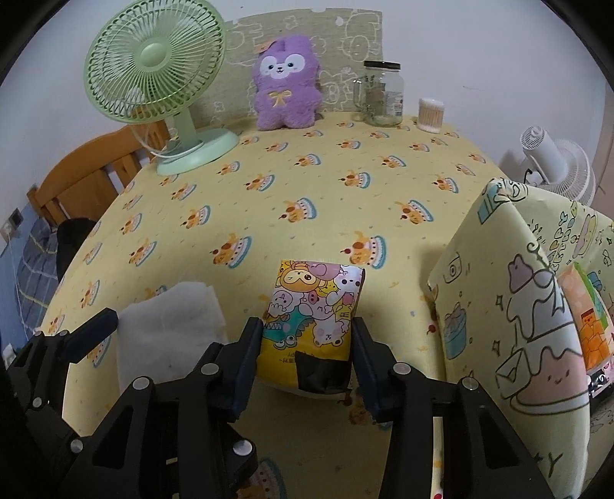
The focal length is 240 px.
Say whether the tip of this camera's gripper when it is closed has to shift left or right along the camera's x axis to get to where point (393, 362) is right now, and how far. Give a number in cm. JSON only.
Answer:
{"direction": "right", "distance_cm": 3.3}

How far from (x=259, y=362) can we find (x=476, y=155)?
0.46m

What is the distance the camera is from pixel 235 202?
25.3 centimetres

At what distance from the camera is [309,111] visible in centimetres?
38.9

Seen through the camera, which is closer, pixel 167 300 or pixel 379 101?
pixel 167 300

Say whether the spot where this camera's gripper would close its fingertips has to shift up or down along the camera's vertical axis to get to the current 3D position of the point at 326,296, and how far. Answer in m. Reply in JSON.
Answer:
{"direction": "up", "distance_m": 0.020}

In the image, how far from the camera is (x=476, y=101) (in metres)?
0.39

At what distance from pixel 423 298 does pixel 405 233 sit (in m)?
0.07

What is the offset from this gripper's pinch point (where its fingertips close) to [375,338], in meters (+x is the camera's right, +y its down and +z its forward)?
(0.043, 0.011, 0.012)

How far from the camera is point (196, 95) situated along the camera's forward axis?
261mm

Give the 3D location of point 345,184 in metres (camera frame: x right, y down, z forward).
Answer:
(0.046, -0.091, 0.256)

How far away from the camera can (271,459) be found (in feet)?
0.32

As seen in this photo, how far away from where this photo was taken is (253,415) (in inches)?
4.56

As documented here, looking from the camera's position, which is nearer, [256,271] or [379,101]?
[256,271]

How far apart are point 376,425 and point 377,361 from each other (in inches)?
2.35

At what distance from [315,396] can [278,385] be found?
0.02m

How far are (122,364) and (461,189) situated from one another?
38.3cm

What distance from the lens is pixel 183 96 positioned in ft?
0.81

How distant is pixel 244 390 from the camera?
77mm

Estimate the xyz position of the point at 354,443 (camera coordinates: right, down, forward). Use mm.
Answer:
(27, 98, 101)

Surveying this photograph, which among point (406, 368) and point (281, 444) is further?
point (281, 444)

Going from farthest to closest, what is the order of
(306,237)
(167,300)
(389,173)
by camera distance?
(389,173) > (306,237) > (167,300)

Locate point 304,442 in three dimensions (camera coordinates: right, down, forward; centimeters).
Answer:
(0.0, 9.8, 10.4)

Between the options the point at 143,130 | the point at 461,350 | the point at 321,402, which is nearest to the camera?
the point at 461,350

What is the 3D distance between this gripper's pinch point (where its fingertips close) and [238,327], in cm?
5.4

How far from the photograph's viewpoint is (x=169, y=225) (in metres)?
0.24

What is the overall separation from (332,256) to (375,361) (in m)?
0.12
